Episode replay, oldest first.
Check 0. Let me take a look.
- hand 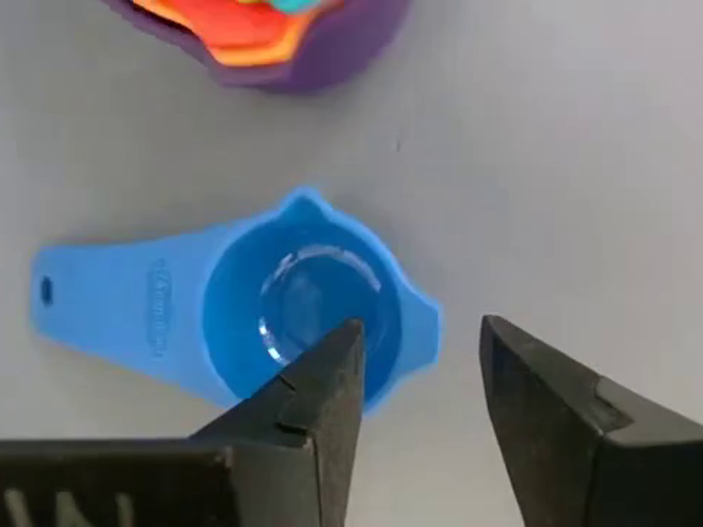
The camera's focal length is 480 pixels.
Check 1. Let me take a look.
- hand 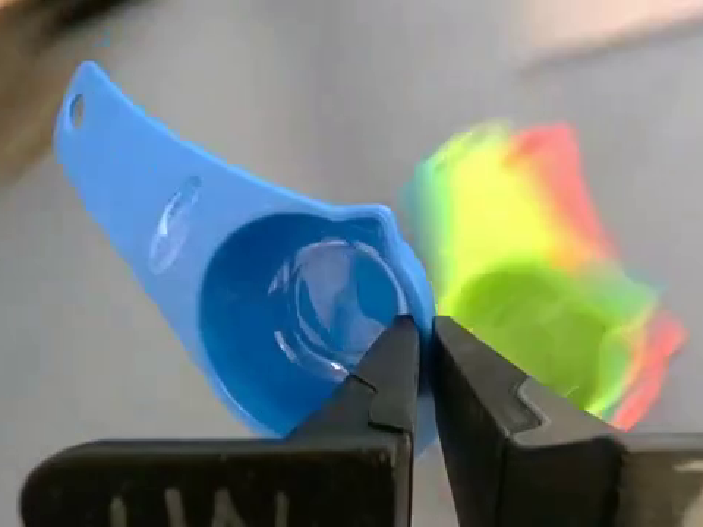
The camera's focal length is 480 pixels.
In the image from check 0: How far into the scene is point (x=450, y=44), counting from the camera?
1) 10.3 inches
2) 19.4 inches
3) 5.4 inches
3
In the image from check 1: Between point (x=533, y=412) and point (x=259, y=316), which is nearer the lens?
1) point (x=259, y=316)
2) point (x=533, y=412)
2
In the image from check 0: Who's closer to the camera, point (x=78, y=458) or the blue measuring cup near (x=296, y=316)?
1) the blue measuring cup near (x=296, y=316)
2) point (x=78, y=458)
2
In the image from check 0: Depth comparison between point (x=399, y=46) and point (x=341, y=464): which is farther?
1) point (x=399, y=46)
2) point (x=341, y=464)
1
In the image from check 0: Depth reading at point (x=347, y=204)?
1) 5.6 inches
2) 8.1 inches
1
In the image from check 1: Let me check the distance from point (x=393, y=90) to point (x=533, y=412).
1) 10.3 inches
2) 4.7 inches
1
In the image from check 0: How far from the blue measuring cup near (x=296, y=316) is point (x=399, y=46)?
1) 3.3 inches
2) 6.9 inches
1
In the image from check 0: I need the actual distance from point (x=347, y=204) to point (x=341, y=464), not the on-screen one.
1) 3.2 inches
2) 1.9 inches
1
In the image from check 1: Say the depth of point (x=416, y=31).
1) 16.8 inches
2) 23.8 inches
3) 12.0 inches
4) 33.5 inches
3
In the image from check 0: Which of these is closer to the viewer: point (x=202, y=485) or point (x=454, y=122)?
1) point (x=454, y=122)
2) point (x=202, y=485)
2
